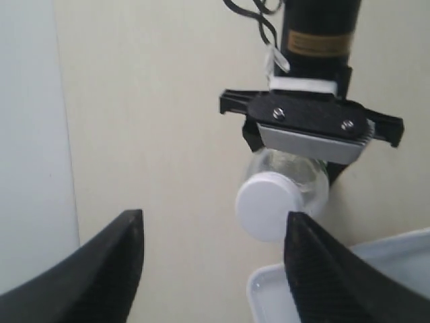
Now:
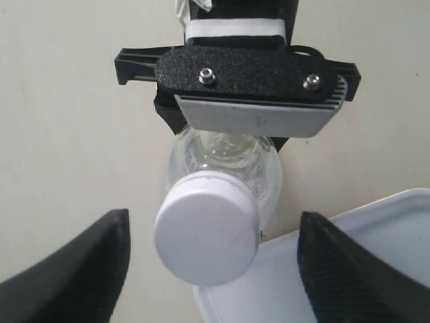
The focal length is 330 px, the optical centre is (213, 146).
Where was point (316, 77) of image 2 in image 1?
[350, 122]
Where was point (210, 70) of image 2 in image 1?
[281, 110]
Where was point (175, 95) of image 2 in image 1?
[257, 123]
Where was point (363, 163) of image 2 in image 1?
[400, 199]
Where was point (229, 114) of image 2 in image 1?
[290, 139]
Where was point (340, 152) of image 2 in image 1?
[382, 187]
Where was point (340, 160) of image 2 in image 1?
[380, 193]
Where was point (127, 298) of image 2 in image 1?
[186, 281]
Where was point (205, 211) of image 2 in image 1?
[269, 192]
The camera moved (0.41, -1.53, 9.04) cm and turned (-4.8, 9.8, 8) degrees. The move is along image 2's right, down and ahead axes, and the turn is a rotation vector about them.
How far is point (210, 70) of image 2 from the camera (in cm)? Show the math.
Match in image 1: (281, 110)
Lens distortion: small
Without the rotation = (281, 110) rotated by (4.8, -9.8, -8) degrees = (217, 77)
Parallax in x = 217 - 210 = 7 px, too small to triangulate
Depth: about 15.0 cm
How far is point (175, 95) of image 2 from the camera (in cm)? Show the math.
Match in image 1: (257, 123)
Lens distortion: small
Without the rotation = (257, 123) rotated by (4.8, -9.8, -8) degrees = (195, 93)
Parallax in x = 195 - 175 = 20 px
Pixels from centre = 195 - 213 = -18 px
Depth = (focal length * move right - pixels from centre * move ahead) / parallax = (330 * 0.41 - (-18) * 9.04) / 20 = (135.3 - (-162.72)) / 20 = 298.02 / 20 = 14.9 cm
